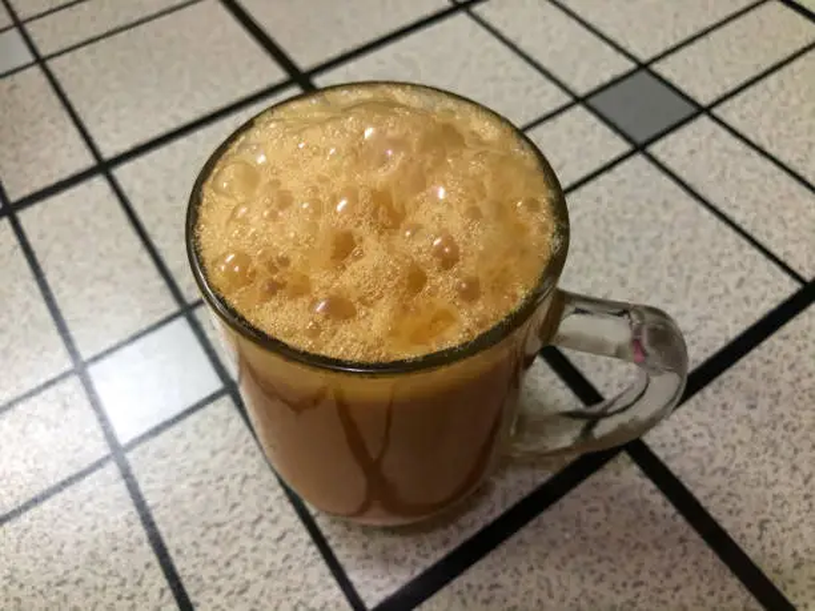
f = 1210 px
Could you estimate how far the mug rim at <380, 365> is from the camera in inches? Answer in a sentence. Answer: The distance between the camera and the mug rim at <380, 365> comes out to 9.3 inches.
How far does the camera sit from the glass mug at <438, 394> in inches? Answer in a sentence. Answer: The camera is separated from the glass mug at <438, 394> by 9.8 inches.
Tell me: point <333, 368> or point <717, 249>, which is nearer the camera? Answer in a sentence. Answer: Of point <333, 368> and point <717, 249>, the camera is closer to point <333, 368>.
